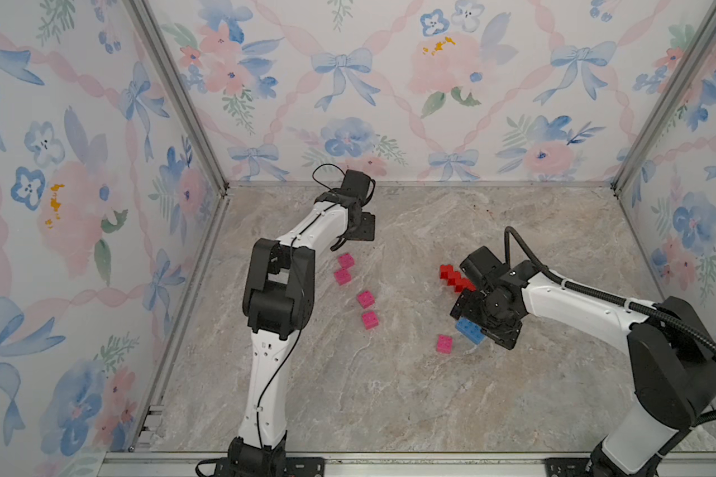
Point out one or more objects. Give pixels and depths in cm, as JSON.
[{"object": "aluminium corner post", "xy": [213, 164], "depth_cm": 118.3}]
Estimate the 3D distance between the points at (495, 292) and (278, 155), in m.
0.779
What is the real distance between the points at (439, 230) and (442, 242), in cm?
4.2
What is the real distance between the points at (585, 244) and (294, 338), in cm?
82.1
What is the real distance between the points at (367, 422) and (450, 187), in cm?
68.9
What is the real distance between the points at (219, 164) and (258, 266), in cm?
70.5
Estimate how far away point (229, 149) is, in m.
1.178
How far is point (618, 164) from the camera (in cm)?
121.8
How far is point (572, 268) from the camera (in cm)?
105.2
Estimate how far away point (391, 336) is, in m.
0.936
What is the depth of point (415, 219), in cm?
115.0
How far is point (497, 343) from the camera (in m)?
0.818
